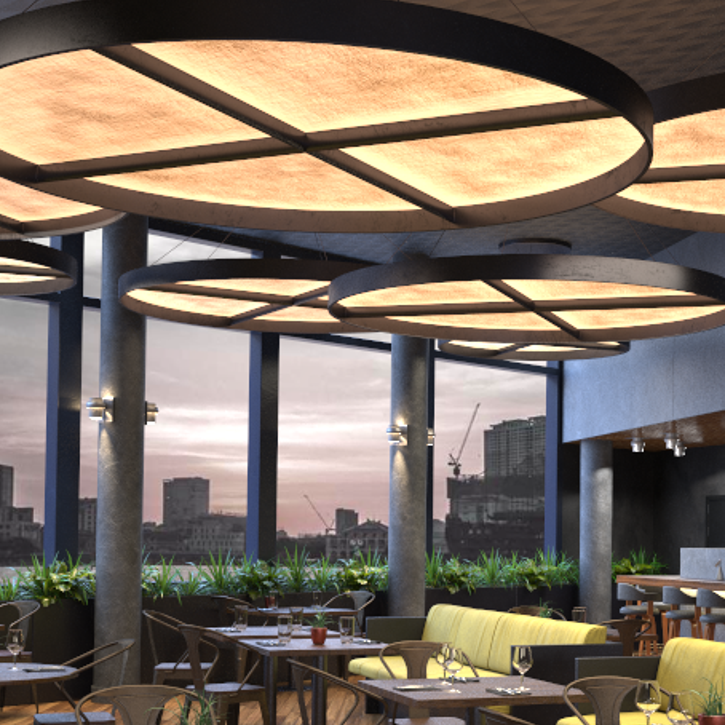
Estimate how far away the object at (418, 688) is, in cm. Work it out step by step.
Opposite edges: (393, 688), (442, 687)
True size ≈ 23.2 cm
Size in pixels = √((442 - 393)² + (688 - 687)²) = 49 px
Focal length ≈ 1420 px
Distance from the camera = focal length · true size / size in pixels = 1420 · 23.2 / 49 = 672.3 cm
